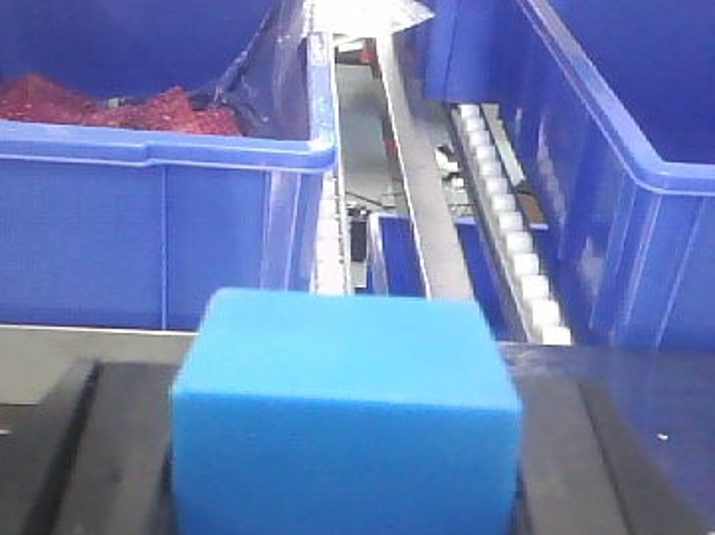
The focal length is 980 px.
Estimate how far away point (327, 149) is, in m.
0.606
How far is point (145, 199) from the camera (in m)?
0.622
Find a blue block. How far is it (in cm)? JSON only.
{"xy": [345, 427], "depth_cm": 9.0}
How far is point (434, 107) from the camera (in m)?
1.128
